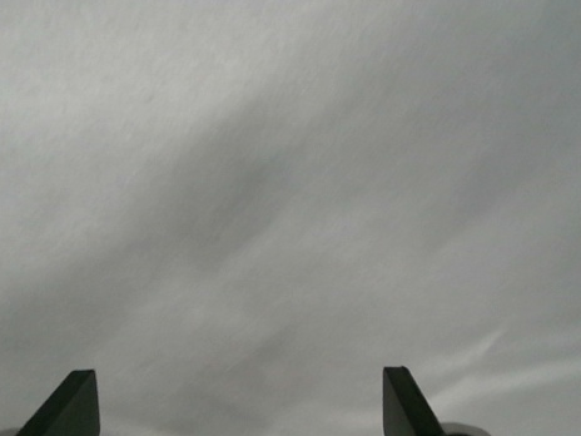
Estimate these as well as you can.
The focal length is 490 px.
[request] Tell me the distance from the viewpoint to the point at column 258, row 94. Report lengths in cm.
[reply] 19 cm
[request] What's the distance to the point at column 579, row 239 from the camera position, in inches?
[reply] 9 in
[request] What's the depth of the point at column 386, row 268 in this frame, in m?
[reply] 0.22 m
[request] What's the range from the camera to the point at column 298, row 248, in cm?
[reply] 21 cm
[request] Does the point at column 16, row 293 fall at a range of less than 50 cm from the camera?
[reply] yes
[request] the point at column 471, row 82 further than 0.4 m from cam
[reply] no
